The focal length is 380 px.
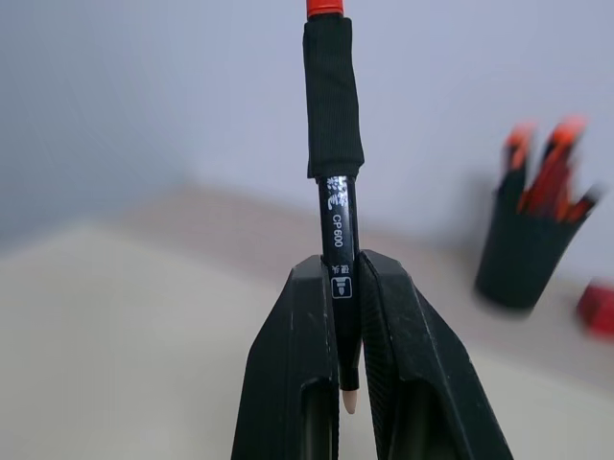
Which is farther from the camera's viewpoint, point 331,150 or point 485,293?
point 485,293

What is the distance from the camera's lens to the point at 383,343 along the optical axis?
66 millimetres

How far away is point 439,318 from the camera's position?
0.230ft

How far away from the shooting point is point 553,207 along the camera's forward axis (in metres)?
0.323

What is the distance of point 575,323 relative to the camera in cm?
37.7

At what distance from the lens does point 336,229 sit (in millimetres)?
94

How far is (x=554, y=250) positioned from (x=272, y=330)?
35.5 centimetres

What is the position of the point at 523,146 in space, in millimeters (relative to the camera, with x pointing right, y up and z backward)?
(204, 80, -353)

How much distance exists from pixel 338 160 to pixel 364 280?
3.0 cm

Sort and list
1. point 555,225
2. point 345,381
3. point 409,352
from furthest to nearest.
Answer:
1. point 555,225
2. point 345,381
3. point 409,352

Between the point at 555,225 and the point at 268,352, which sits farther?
the point at 555,225

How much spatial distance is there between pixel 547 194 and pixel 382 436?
32.4 centimetres

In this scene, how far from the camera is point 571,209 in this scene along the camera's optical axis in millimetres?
330

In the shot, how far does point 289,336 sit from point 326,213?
1.50 inches

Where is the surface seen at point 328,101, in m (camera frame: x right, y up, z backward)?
(0.006, 0.033, -0.097)

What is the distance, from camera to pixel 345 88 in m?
0.098

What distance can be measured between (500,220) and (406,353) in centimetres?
33.4

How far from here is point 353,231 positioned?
0.313 feet

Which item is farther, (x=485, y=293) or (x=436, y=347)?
(x=485, y=293)

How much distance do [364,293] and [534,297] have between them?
1.150 feet

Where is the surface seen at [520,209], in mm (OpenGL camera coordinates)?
(191, 19, -334)

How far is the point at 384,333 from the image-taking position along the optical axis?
66 mm

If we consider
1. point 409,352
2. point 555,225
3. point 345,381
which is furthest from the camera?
point 555,225
